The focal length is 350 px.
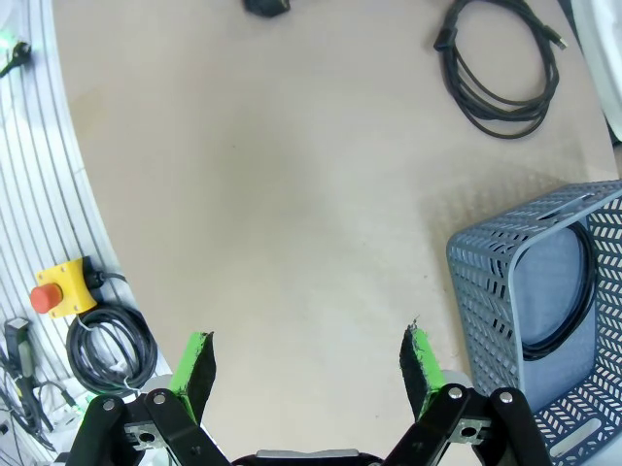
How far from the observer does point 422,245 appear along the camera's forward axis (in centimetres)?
32.5

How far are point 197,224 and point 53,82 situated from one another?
395 mm

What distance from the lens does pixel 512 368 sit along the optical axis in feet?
0.734

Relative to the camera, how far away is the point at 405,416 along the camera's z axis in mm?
352

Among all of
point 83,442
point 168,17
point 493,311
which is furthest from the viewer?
point 168,17

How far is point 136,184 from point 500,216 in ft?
1.163

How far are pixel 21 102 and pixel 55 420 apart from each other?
0.558 metres

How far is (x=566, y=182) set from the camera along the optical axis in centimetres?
32.7

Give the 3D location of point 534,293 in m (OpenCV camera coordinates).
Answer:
(0.252, 0.060, 0.337)

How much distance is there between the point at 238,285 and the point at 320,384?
0.132 metres

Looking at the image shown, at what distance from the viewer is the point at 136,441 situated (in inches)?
3.49

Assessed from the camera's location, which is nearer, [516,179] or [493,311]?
[493,311]

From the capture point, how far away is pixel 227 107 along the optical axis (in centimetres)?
29.8

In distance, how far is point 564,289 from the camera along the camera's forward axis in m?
0.340

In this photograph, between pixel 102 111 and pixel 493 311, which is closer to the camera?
pixel 493 311

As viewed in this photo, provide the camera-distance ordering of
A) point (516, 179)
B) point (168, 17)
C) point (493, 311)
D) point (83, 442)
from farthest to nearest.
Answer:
point (516, 179), point (168, 17), point (493, 311), point (83, 442)

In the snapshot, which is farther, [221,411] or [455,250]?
[221,411]

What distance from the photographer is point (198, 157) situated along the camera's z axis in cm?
30.3

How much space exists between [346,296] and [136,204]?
219 millimetres

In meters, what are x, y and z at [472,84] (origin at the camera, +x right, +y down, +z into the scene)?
(0.165, -0.158, 0.305)

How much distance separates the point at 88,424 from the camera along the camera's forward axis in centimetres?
7.7

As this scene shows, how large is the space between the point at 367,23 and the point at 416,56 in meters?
0.058

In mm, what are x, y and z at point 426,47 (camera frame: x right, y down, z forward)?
(115, -192, 299)
